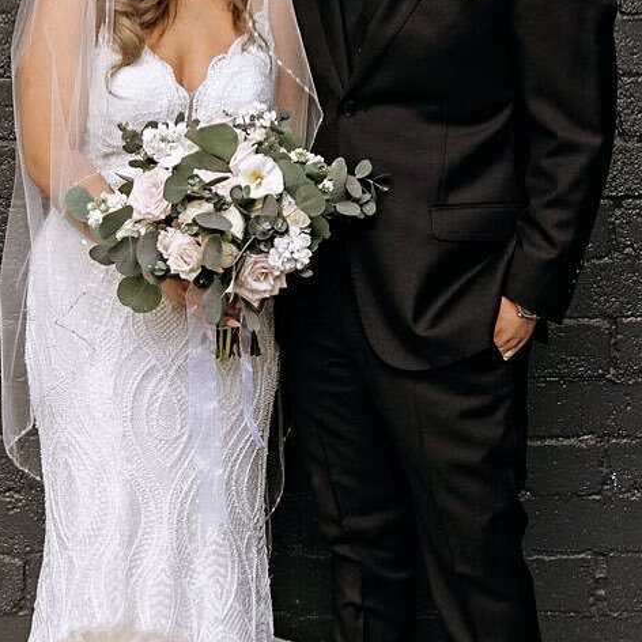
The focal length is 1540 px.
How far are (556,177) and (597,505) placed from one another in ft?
3.93

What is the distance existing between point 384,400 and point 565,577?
100cm

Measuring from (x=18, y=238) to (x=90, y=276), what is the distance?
10.0 inches

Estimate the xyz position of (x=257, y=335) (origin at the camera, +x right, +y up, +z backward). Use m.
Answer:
(-0.13, -0.03, -3.26)

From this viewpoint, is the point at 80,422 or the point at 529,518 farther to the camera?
the point at 529,518

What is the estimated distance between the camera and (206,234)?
2.89 meters

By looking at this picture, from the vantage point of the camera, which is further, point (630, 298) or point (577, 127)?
point (630, 298)

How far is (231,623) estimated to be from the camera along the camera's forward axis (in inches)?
129

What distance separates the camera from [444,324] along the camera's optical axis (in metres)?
3.11

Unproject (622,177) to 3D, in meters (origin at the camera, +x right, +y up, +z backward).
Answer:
(0.73, 0.35, -3.78)

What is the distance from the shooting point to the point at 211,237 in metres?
2.88

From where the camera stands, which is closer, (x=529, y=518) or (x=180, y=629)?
(x=180, y=629)

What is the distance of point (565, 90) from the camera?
118 inches

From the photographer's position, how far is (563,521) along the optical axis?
12.9 ft

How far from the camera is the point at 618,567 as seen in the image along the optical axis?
155 inches

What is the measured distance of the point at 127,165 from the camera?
2999 mm

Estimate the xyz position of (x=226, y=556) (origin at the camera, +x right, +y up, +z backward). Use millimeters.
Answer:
(-202, -504, -3265)

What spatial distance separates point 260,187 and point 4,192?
1.07 metres

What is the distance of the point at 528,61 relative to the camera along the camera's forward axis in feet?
9.91

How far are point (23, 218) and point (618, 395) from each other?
5.08 ft

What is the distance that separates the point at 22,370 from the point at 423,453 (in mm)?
908
